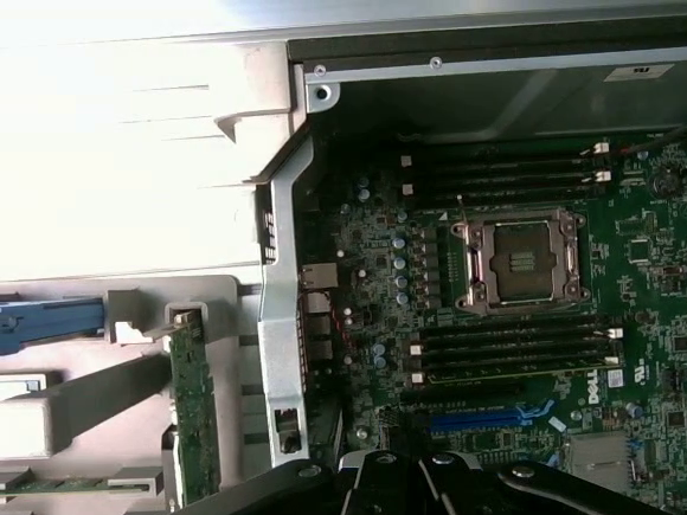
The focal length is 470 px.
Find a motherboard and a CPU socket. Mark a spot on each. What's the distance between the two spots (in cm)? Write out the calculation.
Motherboard: at (503, 295), depth ≈ 34.8 cm
CPU socket: at (522, 253), depth ≈ 34.8 cm
Difference in the image plane ≈ 3.4 cm
Depth difference = 34.8 − 34.8 = 0.0 cm
Distance = √(difference in the image plane² + depth difference²) = √(3.4² + 0.0²) = 3.4 cm
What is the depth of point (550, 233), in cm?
34.7
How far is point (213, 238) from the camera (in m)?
0.368
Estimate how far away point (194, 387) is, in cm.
31.4
